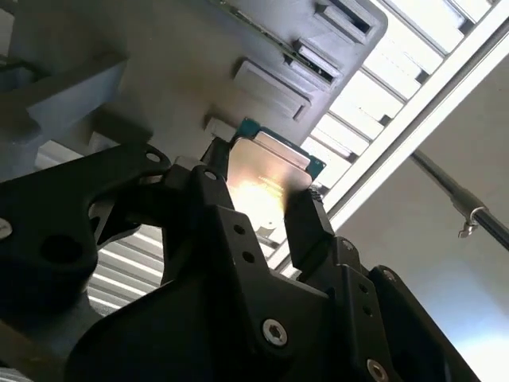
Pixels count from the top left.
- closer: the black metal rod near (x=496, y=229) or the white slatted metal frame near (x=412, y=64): the white slatted metal frame
